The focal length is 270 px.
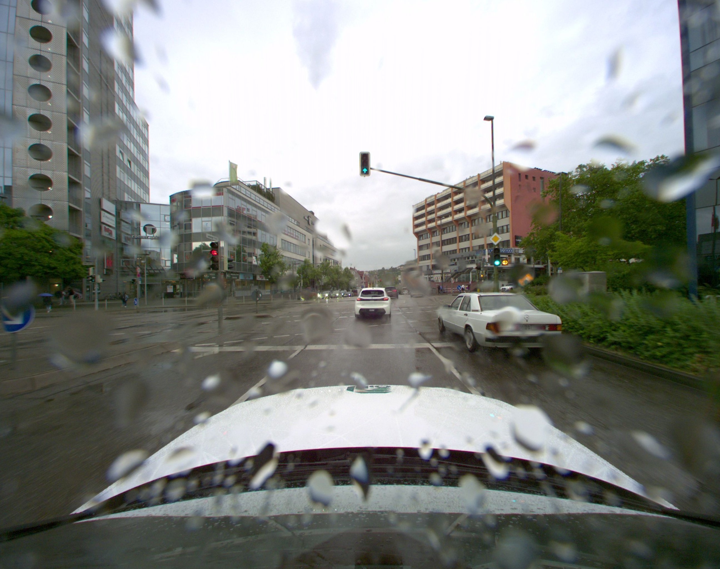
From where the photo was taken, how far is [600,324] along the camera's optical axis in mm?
5953

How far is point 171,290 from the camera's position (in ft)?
152

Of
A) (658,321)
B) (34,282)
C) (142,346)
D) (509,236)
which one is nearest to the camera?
(658,321)

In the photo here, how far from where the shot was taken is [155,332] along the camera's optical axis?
9706 millimetres

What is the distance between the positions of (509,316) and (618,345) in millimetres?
2645

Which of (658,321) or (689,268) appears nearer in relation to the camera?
(658,321)

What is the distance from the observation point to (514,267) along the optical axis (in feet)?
202

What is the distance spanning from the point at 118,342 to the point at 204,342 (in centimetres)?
251

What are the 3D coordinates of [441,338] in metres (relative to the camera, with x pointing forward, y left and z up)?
(7.87, -2.22, -1.59)

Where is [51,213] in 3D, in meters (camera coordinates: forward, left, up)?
(33.88, 39.43, 8.63)

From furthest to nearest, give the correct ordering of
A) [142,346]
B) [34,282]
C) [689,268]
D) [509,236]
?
[509,236] → [34,282] → [689,268] → [142,346]

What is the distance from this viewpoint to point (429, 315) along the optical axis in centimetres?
1389

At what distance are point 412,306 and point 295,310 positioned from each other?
807 cm

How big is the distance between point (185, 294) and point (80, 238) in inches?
535

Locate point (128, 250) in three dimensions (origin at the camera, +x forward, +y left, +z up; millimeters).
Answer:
(44385, 39023, 5245)

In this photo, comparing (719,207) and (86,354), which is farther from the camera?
(719,207)

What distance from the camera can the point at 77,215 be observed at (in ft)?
114

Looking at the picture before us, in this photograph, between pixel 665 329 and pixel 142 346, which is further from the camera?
pixel 142 346

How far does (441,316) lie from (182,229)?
143 ft

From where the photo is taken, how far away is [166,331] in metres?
9.90

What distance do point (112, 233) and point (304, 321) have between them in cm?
4858

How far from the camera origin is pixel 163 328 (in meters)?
10.7

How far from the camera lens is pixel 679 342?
4595 millimetres
